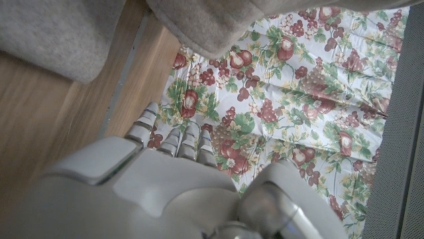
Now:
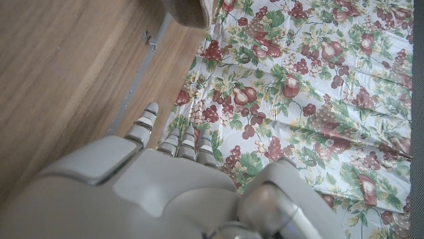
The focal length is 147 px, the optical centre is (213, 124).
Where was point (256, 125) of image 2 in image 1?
[251, 87]
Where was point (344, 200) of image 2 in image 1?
[323, 152]
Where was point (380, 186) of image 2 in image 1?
[356, 140]
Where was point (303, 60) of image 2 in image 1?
[299, 21]
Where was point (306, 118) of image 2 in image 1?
[297, 80]
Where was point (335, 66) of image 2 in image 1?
[331, 28]
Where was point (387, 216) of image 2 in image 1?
[358, 164]
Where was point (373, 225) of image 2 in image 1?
[345, 171]
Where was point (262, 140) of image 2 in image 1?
[256, 102]
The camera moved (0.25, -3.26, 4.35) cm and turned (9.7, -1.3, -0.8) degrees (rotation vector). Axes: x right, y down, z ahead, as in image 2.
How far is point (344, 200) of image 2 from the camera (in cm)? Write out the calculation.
In image 1: (323, 152)
Lens distortion: small, but non-square pixels can throw off triangulation
Depth by eye ≈ 48.0 cm
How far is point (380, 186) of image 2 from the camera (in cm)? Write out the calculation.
In image 1: (356, 140)
Lens distortion: small, but non-square pixels can throw off triangulation
Depth by eye ≈ 50.8 cm
